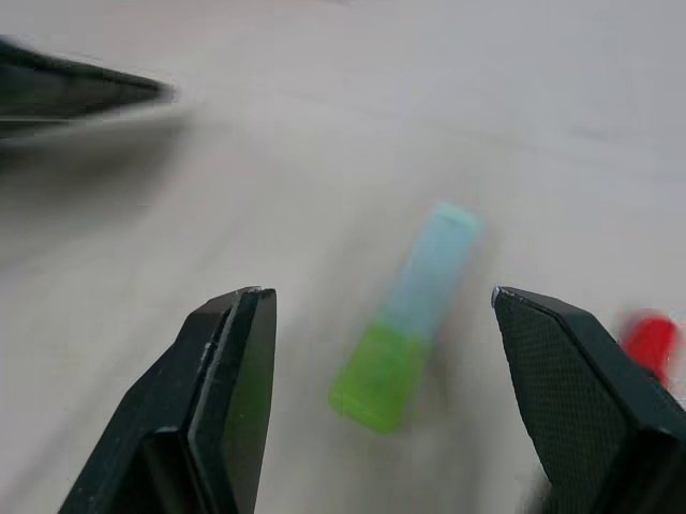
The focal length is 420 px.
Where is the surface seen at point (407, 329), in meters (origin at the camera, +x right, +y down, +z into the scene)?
(0.022, 0.022, 0.131)

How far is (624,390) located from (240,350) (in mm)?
57

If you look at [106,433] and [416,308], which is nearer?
[106,433]

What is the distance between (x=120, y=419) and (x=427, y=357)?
0.093 metres

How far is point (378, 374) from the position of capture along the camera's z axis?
119mm

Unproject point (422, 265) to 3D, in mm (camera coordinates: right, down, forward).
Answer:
(30, 3, 150)

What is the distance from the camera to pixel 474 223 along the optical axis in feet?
0.545

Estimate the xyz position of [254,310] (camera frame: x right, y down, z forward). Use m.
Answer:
(-0.015, 0.010, 0.076)

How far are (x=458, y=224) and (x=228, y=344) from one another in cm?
11.8

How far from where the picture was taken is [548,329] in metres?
0.076

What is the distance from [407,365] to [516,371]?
37 millimetres

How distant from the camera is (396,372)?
0.120m

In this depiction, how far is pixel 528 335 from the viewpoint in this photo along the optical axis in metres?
0.084

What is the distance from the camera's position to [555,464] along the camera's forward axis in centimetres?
7.1

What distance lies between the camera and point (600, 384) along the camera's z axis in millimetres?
61

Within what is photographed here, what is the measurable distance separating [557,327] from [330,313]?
0.269 ft

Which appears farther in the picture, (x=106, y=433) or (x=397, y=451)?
(x=397, y=451)

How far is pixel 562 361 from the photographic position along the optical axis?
7.1 cm

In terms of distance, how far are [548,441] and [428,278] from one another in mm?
76

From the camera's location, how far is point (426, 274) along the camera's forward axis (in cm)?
14.7
